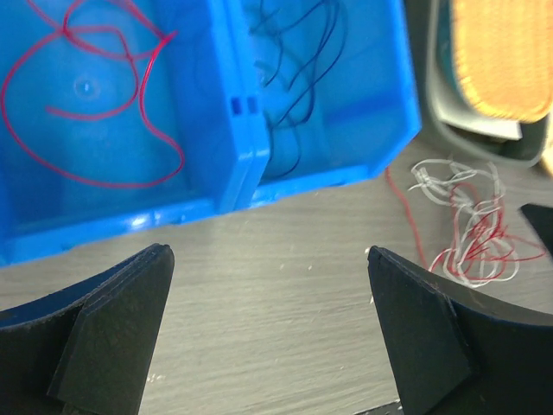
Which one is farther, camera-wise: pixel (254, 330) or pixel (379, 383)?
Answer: Farther: pixel (379, 383)
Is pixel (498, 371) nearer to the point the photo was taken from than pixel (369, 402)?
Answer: yes
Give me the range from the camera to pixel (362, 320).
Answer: 39.3cm.
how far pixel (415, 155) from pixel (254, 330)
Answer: 29.2cm
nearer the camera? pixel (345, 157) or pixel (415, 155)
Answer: Looks like pixel (345, 157).
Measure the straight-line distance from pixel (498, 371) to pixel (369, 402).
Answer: Estimated: 39.6cm.
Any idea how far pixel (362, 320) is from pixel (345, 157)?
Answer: approx 19.0cm
